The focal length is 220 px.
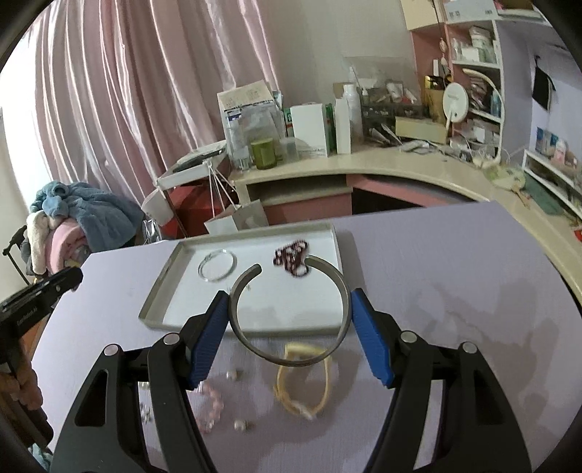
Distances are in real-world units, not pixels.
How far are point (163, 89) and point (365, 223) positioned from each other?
41.63 inches

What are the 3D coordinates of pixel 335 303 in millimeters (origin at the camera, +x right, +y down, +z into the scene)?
(57, 85, 272)

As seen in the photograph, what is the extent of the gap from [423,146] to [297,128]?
0.47 meters

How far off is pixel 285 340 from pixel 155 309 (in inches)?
8.52

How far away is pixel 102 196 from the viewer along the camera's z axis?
0.88 m

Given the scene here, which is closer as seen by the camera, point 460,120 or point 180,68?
point 460,120

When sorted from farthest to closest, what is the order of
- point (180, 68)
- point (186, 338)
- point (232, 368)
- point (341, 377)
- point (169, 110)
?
point (169, 110)
point (180, 68)
point (232, 368)
point (341, 377)
point (186, 338)

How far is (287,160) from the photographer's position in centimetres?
74.6

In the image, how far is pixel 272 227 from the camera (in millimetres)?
385

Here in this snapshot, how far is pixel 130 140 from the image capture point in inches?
32.67

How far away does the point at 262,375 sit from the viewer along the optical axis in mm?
212

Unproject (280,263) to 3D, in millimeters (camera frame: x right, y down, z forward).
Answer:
(-15, 41, 346)

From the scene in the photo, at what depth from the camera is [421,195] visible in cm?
56.7

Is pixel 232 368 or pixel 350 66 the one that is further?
pixel 350 66

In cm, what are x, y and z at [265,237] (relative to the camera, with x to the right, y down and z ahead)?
(-4.4, 0.1, 38.9)

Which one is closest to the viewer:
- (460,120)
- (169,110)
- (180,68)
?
(460,120)

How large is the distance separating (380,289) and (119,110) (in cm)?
125.1

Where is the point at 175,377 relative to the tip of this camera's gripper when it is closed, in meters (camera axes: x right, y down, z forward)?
(-0.038, 0.008, -0.075)

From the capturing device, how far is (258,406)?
0.18m

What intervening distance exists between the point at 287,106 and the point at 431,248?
0.79 m

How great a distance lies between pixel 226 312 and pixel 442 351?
0.340 ft

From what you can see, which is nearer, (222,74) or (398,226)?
(398,226)

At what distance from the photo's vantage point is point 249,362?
227 mm

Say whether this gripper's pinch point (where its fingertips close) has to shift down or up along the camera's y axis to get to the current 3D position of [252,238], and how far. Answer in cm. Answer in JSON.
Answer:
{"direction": "up", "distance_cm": 3.3}

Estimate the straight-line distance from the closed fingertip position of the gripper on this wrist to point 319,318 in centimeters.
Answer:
14.9

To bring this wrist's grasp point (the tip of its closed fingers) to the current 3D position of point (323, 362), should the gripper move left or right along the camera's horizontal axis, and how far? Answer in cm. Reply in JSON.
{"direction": "right", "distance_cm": 3.4}

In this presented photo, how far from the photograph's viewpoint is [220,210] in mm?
717
